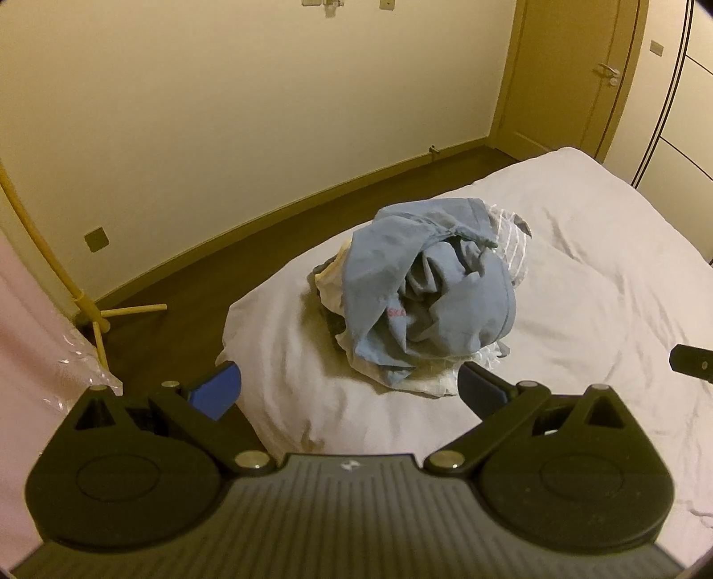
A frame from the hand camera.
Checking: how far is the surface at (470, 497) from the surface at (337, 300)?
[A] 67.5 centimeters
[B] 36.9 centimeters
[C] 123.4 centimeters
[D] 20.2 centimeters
[B] 36.9 centimeters
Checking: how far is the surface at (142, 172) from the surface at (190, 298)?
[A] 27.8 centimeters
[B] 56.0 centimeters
[B] 56.0 centimeters
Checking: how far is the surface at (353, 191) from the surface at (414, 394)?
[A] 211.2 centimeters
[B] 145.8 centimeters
[B] 145.8 centimeters
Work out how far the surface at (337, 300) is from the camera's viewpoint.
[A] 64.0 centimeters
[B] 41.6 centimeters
[B] 41.6 centimeters
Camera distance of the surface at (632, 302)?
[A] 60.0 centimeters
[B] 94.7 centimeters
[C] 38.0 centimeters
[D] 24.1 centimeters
[A] 60.0 centimeters
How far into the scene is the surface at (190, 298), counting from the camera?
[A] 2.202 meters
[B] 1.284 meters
[B] 1.284 meters
